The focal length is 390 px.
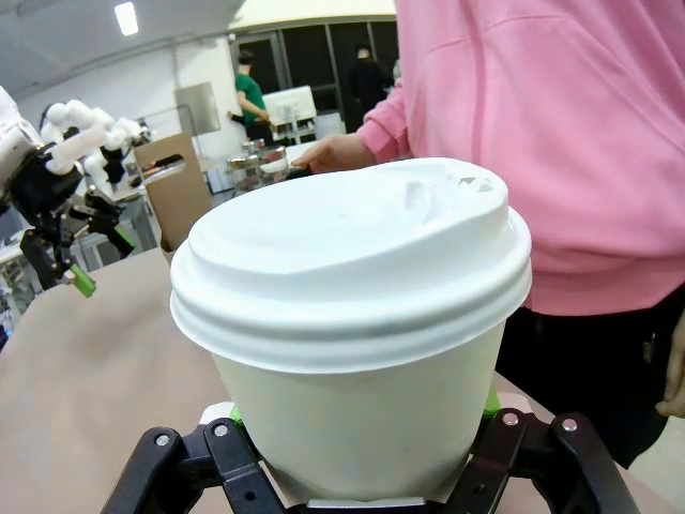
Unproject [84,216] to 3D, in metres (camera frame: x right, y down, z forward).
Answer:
(-0.311, -0.060, 0.395)

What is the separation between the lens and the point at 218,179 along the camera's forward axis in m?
5.683

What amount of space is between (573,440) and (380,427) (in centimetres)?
5.3

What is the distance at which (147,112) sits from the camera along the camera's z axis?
16.747 feet

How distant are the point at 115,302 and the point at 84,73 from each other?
237.32 inches

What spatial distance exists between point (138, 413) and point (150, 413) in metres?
0.015

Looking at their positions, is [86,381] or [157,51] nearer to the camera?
[86,381]

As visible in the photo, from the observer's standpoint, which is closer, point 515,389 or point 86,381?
point 515,389

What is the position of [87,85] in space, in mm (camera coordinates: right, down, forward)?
(-3848, -2732, 4518)

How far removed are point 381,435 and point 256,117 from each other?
13.819 feet

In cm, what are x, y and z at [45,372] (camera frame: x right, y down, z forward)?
(-39.6, 14.1, 39.8)

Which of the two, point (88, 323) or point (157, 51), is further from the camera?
point (157, 51)

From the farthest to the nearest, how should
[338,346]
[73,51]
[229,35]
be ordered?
1. [229,35]
2. [73,51]
3. [338,346]

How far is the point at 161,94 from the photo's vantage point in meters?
5.118

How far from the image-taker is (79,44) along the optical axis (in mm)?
3323

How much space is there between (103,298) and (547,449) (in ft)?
2.242

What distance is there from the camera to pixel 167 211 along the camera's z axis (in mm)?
494

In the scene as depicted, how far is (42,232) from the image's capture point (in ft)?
1.108

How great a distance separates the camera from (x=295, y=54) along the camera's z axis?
5.722 metres

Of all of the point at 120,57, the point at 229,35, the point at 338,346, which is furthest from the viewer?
the point at 229,35

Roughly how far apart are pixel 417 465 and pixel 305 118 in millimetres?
5042

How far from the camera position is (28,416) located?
318 millimetres

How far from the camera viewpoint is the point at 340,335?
0.200 feet
